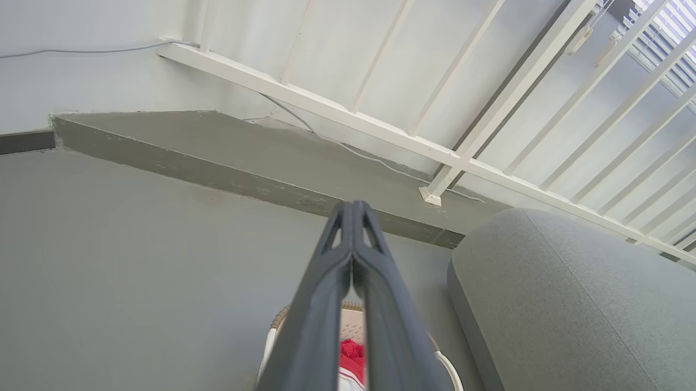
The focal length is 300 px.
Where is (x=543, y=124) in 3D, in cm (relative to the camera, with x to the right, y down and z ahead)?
(64.8, -23.7, 97.6)

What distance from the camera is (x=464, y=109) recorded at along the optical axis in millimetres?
986

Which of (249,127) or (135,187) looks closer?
(135,187)

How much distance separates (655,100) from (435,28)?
697mm

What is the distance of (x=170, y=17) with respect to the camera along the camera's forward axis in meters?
0.560

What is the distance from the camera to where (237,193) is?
692 mm

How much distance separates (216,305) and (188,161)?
317 millimetres

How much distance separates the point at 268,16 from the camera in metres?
0.727

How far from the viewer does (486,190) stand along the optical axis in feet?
3.866

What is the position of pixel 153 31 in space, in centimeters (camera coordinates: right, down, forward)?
(-38.3, -32.3, 55.3)

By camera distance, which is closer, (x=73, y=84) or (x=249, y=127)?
(x=73, y=84)

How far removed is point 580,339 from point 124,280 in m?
0.701

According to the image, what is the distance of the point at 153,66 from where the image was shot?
60.1 cm

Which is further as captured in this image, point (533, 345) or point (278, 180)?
point (278, 180)

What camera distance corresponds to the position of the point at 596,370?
39.6 cm

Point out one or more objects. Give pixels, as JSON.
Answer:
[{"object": "laundry basket", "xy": [451, 373]}]

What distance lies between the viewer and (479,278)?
61.7 centimetres

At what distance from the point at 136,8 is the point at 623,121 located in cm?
130.0
